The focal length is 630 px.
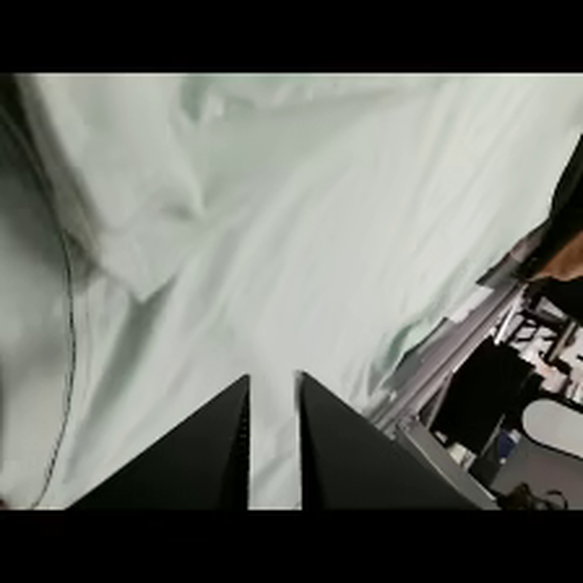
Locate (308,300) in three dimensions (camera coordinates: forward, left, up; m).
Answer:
(0.344, -0.020, 0.000)

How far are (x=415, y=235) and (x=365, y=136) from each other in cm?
14.9

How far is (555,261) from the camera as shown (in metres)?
0.902

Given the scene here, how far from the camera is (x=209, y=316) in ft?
0.877

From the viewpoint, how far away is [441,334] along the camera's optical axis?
67.7 cm

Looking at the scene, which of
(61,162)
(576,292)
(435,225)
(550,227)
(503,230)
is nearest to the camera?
(61,162)

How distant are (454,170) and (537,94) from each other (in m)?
0.131

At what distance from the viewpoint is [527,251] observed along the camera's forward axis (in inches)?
32.52

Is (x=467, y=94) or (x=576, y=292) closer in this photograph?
(x=467, y=94)

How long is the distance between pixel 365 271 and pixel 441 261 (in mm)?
151

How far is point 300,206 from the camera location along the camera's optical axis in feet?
0.925

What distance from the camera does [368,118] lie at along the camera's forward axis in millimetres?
290

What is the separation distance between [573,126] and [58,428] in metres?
0.619

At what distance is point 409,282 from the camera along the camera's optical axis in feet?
1.562

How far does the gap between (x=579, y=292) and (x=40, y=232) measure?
167.7 cm

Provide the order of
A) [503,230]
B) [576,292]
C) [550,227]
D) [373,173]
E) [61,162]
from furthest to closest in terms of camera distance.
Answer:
[576,292] → [550,227] → [503,230] → [373,173] → [61,162]

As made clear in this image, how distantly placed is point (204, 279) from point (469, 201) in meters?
0.313

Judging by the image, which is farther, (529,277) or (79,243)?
(529,277)

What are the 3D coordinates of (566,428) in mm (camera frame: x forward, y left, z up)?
(707, -333, -144)

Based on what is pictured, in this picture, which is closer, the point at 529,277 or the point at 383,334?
the point at 383,334

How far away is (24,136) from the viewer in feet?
0.518

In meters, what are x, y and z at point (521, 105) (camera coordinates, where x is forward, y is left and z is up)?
(0.471, -0.189, 0.148)

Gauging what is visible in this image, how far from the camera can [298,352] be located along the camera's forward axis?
0.370 m
